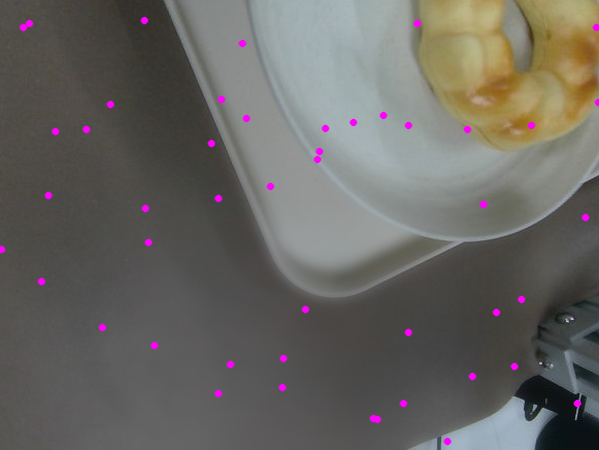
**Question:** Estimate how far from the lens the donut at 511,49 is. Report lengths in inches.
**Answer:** 7 inches

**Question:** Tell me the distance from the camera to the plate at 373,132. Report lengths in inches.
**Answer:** 8 inches

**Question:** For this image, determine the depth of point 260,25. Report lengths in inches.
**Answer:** 7 inches

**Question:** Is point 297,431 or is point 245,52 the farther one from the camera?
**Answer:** point 297,431

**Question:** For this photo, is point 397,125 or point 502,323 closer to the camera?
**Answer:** point 397,125

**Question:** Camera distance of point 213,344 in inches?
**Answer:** 9 inches

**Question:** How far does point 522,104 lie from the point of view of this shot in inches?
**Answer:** 7 inches

